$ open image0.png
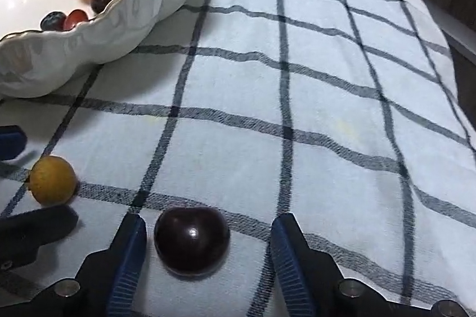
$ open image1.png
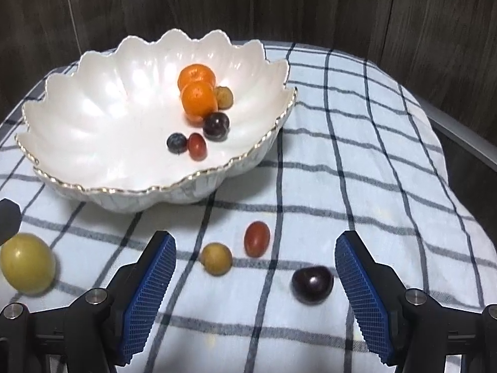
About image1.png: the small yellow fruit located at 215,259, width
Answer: Probably around 2.2 centimetres.
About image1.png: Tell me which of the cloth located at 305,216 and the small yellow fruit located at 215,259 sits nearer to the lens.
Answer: I'd say the small yellow fruit.
